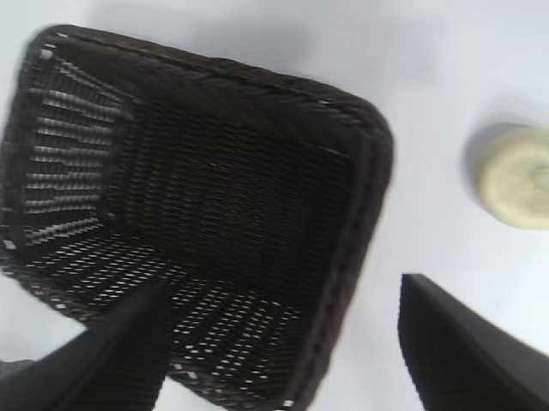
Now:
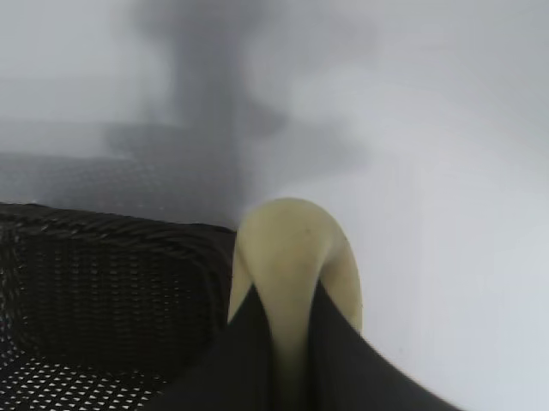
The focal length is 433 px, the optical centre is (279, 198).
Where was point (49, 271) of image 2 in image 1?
[148, 153]
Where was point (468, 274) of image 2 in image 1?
out of view
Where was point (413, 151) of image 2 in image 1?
out of view
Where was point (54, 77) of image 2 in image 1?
out of view
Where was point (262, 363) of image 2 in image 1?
on the gripper
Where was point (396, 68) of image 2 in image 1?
out of view
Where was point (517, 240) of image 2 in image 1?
out of view
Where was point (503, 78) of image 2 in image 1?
out of view
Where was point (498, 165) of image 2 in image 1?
out of view
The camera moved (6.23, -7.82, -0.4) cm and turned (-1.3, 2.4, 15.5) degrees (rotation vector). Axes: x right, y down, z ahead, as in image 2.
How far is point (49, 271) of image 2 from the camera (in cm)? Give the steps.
In image 1: (148, 153)
Lens distortion: small
With the camera's turn undone = (148, 153) rotated by (1.3, -2.4, -15.5) degrees = (119, 182)
Parallax in y = 182 - 271 = -89 px
Pixels from centre = 182 - 198 = -16 px
Depth = (focal length * move down - pixels from centre * move ahead) / parallax = (433 * (-7.82) - (-16) * (-0.4)) / (-89) = (-3386.06 - 6.4) / (-89) = -3392.46 / (-89) = 38.1 cm
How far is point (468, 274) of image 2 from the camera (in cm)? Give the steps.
In image 1: out of view, so can't triangulate
Depth ≈ 27.0 cm
